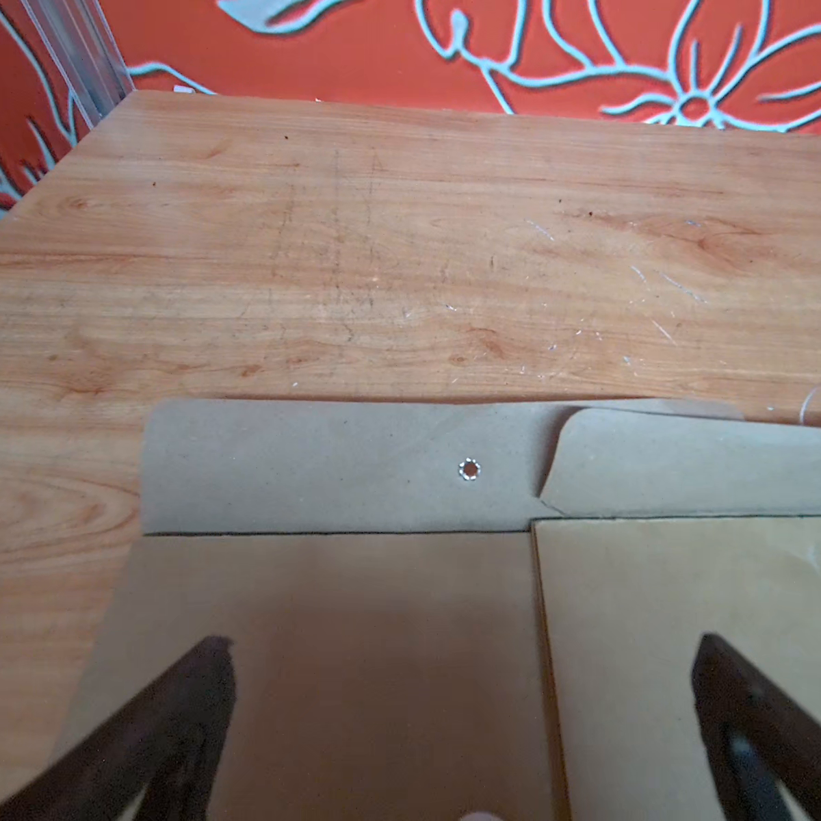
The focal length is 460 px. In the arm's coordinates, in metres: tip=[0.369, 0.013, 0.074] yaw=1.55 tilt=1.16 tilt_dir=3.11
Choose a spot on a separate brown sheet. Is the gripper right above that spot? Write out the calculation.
Separate brown sheet: pixel (390, 720)
Going straight down, the gripper lands at: (453, 703)
Offset right in the image ≈ -0.019 m
Offset up in the image ≈ -0.003 m
Image right, in the arm's axes = (cos(yaw), sin(yaw)) = (cos(1.55), sin(1.55)) = (0.021, 1.000)
Image up, in the arm's axes = (-sin(yaw), cos(yaw)) = (-1.000, 0.021)
Move = offset right * image right + offset up * image up = -0.019 * (0.021, 1.000) + (-0.003) * (-1.000, 0.021) = (0.003, -0.019) m
New position = tip + move = (0.369, 0.013) + (0.003, -0.019) = (0.372, -0.006) m
Distance to move = sqrt(0.003^2 + (-0.019)^2) = 0.019 m
Lined up (within 0.02 m)? 0.019 < 0.02, so yes
